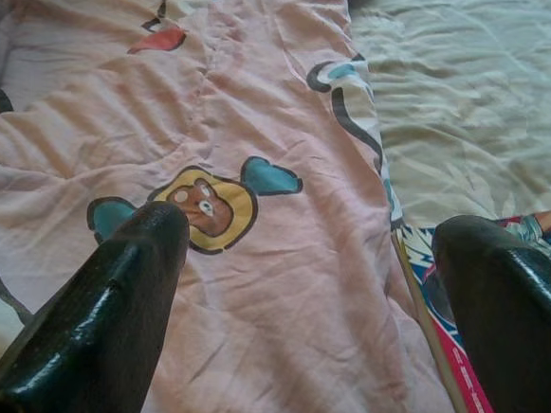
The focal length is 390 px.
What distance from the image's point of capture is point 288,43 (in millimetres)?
381

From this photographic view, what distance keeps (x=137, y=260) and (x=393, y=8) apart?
1.878ft

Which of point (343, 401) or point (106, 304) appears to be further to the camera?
point (343, 401)

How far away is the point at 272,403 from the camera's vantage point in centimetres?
18.6

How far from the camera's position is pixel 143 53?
331 millimetres

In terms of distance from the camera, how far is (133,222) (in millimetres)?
87

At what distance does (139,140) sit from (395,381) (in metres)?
0.23

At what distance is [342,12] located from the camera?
39.9cm

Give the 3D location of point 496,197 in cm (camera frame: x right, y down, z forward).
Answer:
(18.4, -0.7, 31.0)

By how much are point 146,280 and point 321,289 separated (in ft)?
0.53

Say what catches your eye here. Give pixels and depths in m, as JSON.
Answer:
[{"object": "blanket", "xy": [217, 123], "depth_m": 0.305}]

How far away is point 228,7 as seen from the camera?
0.41 metres

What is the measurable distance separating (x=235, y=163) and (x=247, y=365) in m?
0.14

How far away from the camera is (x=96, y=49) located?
15.10 inches

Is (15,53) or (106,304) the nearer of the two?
(106,304)

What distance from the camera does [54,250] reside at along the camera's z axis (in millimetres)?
205

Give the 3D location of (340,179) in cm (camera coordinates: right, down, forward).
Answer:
(4.6, -1.9, 27.0)

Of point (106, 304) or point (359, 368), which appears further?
point (359, 368)
